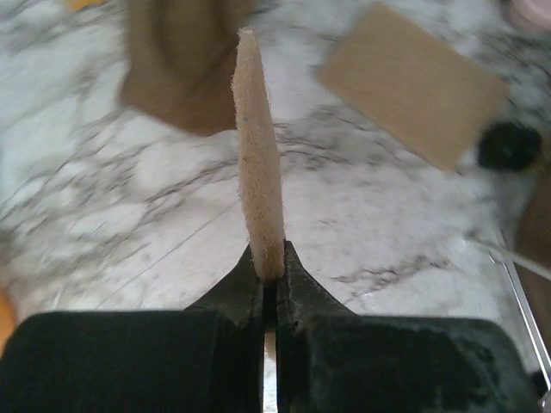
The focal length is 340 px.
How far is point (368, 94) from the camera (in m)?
0.31
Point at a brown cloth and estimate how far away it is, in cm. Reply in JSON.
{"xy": [182, 40], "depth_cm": 25.4}
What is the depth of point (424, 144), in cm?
30.0
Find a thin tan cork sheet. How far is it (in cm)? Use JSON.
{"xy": [425, 94], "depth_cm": 30.8}
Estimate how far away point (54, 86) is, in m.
0.33
